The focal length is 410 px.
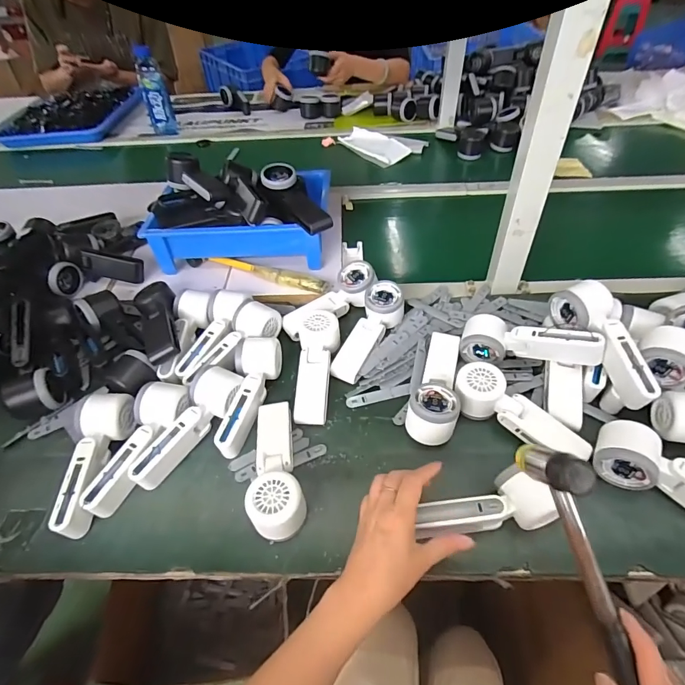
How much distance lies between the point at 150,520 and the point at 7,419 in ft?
0.89

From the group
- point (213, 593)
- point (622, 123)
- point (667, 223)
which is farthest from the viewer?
point (667, 223)

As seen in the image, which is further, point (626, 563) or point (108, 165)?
point (108, 165)

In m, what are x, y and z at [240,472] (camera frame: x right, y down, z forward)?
(-0.123, 0.157, 0.496)

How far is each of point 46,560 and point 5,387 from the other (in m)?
0.23

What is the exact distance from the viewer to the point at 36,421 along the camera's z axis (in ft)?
1.88

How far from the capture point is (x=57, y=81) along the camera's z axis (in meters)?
1.60

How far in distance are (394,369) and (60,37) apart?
1.98 meters

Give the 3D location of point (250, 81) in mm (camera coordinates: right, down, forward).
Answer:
(-473, -1337, 2110)

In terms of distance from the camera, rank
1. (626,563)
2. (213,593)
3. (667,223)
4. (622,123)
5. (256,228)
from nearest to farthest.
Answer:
1. (626,563)
2. (256,228)
3. (213,593)
4. (622,123)
5. (667,223)

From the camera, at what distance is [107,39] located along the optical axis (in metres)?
1.60

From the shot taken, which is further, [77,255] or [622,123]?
[622,123]

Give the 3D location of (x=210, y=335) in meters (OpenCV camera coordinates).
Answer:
(-0.194, -0.010, 0.605)

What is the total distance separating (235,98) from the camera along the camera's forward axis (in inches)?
53.85

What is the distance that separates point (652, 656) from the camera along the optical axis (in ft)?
0.84

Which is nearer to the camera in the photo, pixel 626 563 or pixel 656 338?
pixel 626 563

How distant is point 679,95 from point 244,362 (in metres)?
1.41

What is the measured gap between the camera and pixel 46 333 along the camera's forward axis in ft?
2.03

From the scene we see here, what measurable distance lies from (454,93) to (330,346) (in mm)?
882

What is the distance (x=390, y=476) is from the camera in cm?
41.6

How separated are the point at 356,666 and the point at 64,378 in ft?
1.81

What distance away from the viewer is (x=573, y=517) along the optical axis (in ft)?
0.89

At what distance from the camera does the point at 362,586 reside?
0.35m
